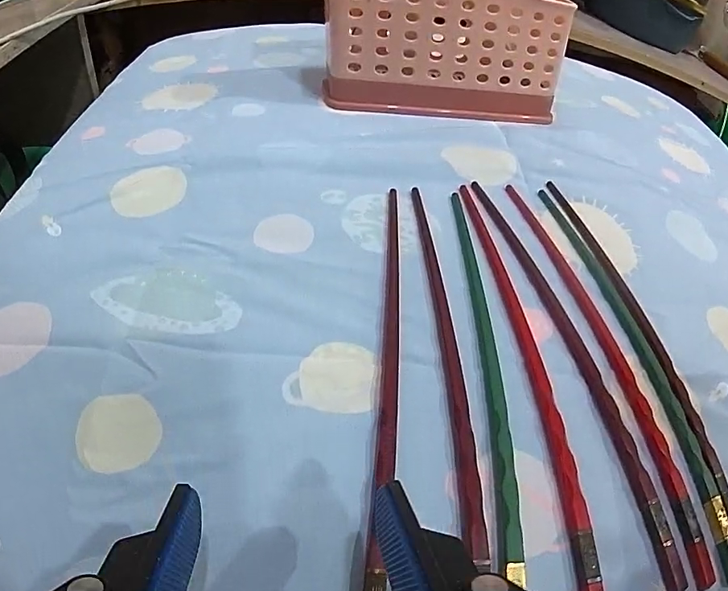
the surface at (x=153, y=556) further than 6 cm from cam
Yes.
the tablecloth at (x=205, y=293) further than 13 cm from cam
Yes.
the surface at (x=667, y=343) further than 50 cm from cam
No.
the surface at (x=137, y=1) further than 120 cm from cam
No.
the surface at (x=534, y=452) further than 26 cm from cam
No.
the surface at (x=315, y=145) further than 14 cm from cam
Yes.
